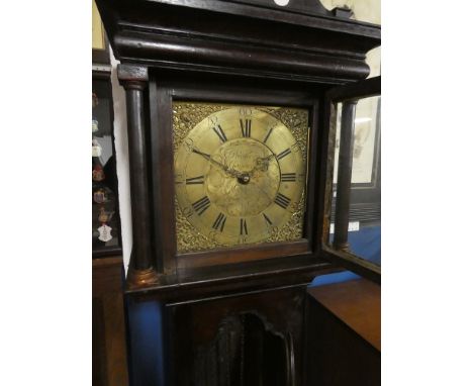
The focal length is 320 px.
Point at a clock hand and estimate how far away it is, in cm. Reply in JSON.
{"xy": [217, 164], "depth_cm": 62.4}
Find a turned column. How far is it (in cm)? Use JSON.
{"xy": [137, 174], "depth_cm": 56.1}
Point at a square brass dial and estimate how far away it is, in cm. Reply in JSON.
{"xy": [238, 174], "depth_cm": 63.6}
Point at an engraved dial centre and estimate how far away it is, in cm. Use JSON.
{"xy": [243, 178], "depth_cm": 63.4}
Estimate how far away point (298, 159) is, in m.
0.680
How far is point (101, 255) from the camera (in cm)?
72.6
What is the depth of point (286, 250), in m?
0.688
